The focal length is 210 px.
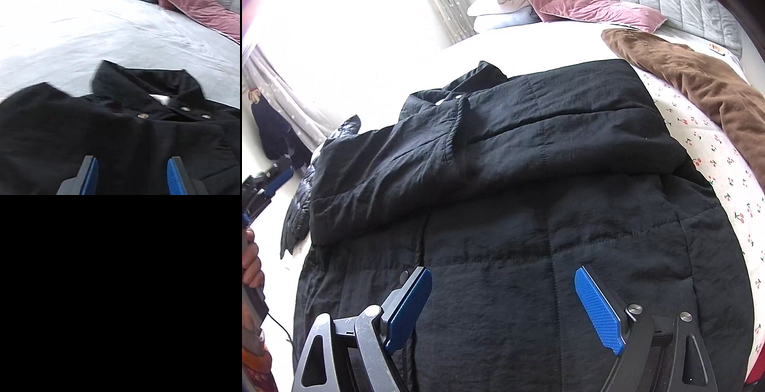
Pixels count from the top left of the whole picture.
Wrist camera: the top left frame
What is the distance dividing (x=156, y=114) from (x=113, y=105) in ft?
0.248

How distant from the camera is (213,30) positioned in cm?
119.1

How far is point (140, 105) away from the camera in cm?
37.6

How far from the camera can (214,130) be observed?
1.110 feet

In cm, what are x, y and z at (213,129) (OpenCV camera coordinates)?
(16.2, 5.5, 33.9)

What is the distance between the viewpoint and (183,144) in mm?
304

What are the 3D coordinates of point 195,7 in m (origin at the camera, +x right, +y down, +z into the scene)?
(0.492, -0.607, 1.249)

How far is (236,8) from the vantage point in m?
1.308

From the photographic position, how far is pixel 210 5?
125.7cm

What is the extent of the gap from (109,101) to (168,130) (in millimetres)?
122

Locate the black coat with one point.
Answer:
(140, 134)

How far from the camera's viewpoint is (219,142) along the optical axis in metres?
0.325

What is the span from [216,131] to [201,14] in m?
1.125

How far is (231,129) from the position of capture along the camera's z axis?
366 mm
